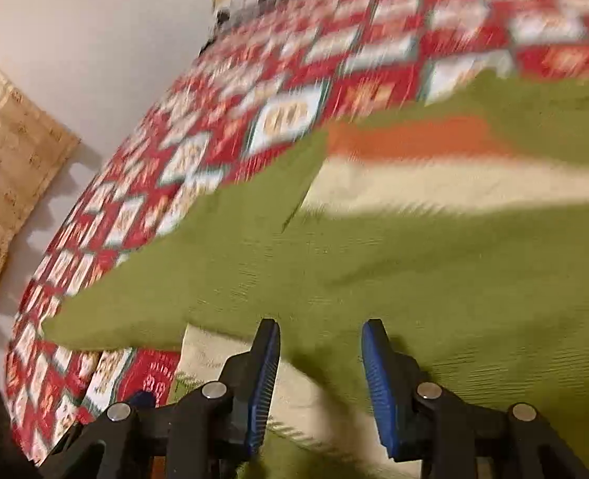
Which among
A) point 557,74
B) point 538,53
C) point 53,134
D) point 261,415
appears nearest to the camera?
point 261,415

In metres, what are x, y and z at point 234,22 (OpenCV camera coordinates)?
(-0.278, -0.944, 1.163)

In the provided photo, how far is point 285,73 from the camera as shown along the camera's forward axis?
16.49 inches

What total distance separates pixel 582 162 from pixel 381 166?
10.9 cm

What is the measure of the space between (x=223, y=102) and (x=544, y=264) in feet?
1.650

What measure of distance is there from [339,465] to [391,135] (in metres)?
0.177

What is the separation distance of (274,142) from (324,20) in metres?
0.395

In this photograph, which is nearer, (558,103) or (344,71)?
(558,103)

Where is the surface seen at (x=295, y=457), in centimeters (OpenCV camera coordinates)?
(-0.1, 9.4, 11.6)

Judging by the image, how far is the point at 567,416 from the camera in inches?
2.72

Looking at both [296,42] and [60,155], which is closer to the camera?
[296,42]

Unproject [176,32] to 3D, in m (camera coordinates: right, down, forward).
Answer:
(-0.734, -1.245, 1.574)

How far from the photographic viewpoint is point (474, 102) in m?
0.162

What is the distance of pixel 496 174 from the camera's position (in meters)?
0.128

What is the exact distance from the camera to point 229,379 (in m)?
0.085

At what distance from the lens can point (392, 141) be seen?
0.587 feet

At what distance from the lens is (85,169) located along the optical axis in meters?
1.506

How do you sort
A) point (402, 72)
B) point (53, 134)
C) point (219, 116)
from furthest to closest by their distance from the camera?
point (53, 134) > point (219, 116) > point (402, 72)

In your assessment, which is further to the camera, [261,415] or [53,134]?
[53,134]

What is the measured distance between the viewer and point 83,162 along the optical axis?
4.876 feet

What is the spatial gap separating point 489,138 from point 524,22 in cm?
24.0

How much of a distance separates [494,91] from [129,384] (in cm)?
33.9

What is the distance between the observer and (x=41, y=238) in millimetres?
1379
